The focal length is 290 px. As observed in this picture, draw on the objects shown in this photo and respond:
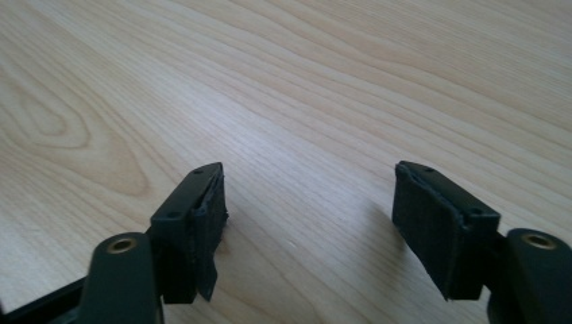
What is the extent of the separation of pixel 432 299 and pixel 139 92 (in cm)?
14.9

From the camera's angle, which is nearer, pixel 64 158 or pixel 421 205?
pixel 421 205

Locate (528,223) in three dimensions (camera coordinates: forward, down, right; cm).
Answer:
(11.2, 2.3, 9.4)

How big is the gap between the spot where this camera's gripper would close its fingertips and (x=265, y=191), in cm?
1.7

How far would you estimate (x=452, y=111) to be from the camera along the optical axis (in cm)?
13.8

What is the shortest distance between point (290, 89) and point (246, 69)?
0.026m

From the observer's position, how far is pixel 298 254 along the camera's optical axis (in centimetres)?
10.4

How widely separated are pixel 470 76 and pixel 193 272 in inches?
6.26

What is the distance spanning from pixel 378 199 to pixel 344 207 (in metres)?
0.014

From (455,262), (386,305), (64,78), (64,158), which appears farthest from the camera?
(64,78)

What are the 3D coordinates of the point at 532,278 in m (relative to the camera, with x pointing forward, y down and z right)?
(0.054, 0.022, 0.046)

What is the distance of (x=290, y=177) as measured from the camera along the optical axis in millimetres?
119

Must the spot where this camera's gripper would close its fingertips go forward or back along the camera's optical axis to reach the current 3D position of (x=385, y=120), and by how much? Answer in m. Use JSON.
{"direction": "forward", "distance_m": 0.022}

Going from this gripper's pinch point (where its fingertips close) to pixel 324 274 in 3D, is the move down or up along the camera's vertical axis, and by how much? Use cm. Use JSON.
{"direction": "down", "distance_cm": 3.0}

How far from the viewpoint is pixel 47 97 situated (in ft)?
0.441

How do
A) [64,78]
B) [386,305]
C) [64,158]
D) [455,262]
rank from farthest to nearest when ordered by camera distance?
[64,78]
[64,158]
[386,305]
[455,262]

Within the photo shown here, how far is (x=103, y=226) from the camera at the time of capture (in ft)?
0.350

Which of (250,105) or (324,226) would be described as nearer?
(324,226)

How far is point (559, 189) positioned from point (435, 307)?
0.075 metres

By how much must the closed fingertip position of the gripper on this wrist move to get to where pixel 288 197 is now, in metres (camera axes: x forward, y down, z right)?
(0.002, 0.005, -0.008)

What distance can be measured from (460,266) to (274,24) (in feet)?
0.493

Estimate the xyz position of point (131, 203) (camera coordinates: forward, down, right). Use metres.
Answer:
(0.111, 0.015, -0.059)

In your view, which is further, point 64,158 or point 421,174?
point 64,158

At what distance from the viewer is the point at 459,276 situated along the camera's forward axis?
0.067m

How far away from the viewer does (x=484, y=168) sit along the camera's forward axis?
12.3cm

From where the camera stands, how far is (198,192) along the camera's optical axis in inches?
2.96

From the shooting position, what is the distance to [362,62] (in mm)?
153
